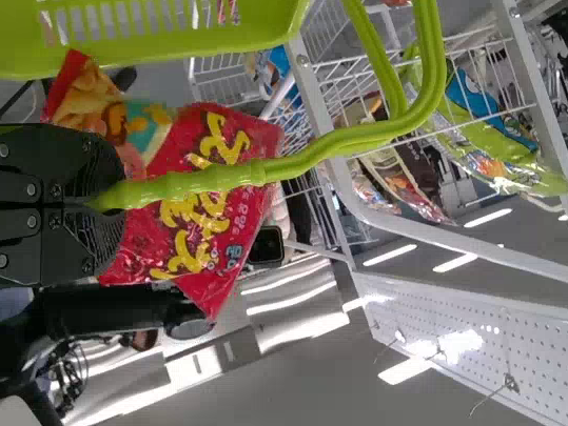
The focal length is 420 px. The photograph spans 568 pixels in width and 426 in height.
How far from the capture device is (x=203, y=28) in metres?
0.319

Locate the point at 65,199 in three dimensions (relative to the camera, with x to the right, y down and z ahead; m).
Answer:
(-0.070, -0.004, 0.130)

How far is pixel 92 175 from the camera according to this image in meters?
0.144

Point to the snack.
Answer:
[210,208]

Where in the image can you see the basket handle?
(352, 137)

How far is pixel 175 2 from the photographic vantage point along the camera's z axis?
1.016 ft

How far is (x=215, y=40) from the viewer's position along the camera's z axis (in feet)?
1.046

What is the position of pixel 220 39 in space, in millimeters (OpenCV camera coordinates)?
(-50, -137, 320)

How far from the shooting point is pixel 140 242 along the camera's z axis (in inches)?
10.38

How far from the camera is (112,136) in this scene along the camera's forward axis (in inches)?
9.57

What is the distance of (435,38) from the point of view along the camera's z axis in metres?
0.162

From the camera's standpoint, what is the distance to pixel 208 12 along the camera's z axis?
32.0 centimetres
